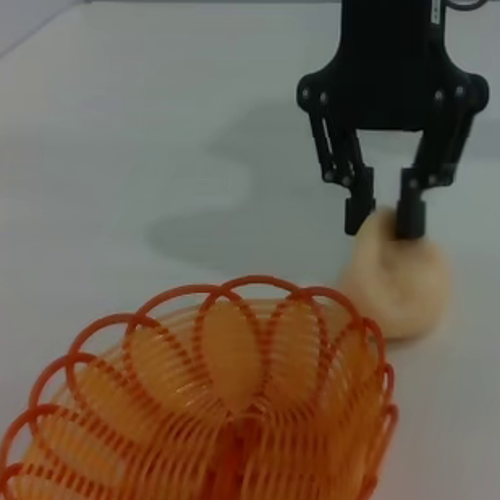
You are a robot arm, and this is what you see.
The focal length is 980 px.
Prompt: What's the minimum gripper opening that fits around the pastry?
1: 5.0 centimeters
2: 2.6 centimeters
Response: 1

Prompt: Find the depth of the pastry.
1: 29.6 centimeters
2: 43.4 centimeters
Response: 2

